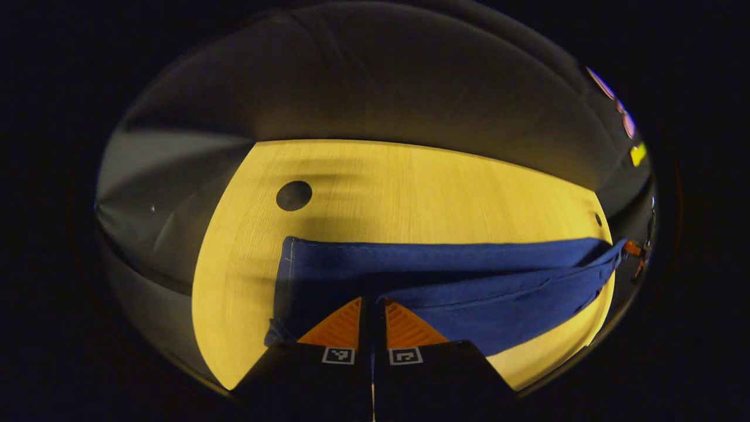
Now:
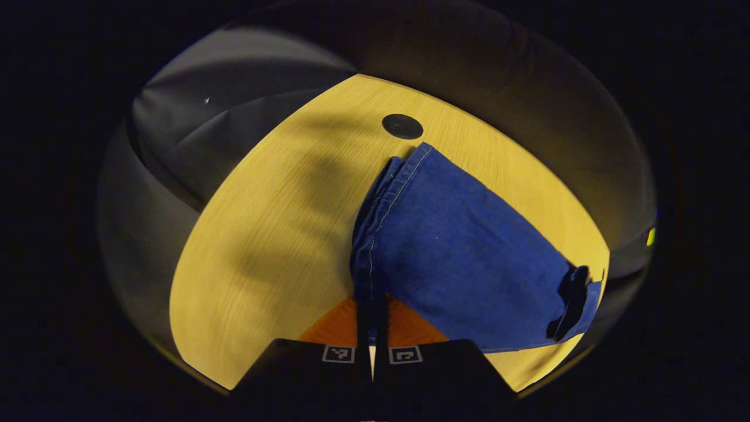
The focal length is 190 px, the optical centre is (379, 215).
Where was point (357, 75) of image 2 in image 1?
[256, 144]
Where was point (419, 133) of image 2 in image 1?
[308, 198]
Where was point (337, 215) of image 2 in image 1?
[266, 293]
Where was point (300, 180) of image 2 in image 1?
[237, 273]
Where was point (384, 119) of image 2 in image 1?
[278, 195]
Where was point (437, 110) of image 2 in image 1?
[329, 155]
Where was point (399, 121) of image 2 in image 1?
[289, 192]
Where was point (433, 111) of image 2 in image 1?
[324, 158]
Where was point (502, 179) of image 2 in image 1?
[406, 202]
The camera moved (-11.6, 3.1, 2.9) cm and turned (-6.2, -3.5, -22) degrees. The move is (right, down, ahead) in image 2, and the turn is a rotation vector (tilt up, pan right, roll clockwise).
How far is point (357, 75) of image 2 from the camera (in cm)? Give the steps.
In image 1: (256, 144)
Lens distortion: too large to triangulate
Estimated depth ≈ 27.9 cm
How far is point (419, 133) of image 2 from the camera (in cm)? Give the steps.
In image 1: (308, 198)
Lens distortion: too large to triangulate
Estimated depth ≈ 23.3 cm
